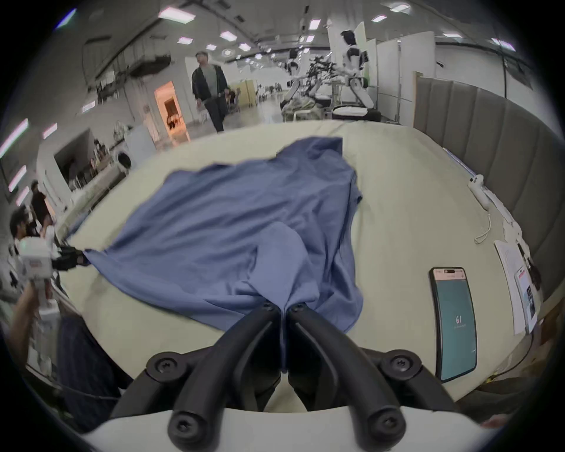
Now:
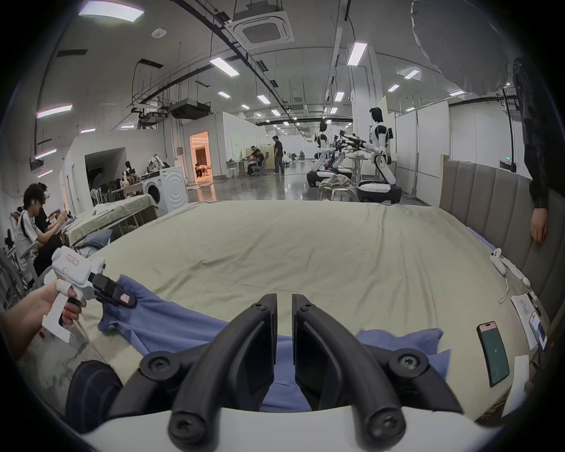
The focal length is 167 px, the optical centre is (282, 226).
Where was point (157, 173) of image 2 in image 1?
[122, 139]
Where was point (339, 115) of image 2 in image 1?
[317, 43]
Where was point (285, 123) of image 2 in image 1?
[258, 56]
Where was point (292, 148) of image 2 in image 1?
[268, 81]
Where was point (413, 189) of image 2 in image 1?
[396, 116]
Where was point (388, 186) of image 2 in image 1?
[365, 110]
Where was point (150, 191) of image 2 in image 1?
[120, 159]
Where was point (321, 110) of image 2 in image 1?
[296, 39]
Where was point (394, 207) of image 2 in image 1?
[357, 123]
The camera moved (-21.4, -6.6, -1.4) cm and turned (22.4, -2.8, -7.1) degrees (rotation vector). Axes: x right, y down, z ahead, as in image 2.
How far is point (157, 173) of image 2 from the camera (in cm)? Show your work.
Match in image 1: (122, 139)
Lens distortion: too large to triangulate
Estimated depth ≈ 209.0 cm
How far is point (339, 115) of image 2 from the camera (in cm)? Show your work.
Match in image 1: (317, 43)
Lens distortion: too large to triangulate
Estimated depth ≈ 678.6 cm
